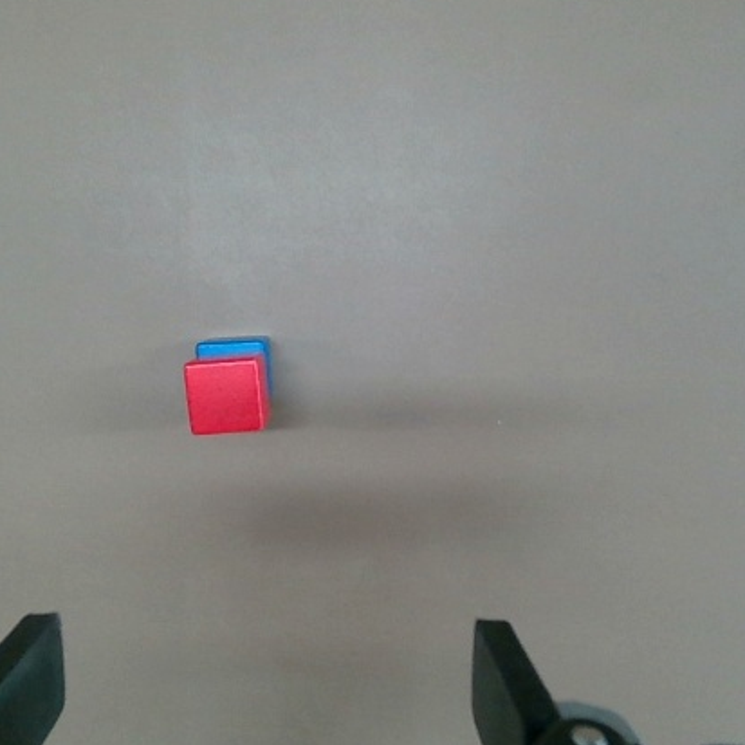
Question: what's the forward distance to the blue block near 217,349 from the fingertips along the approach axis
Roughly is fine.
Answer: 35 cm.

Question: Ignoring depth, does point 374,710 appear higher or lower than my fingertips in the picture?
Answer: Lower.

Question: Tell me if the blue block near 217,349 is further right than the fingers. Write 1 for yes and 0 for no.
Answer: 0

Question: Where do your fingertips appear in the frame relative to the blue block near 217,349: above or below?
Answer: Below.

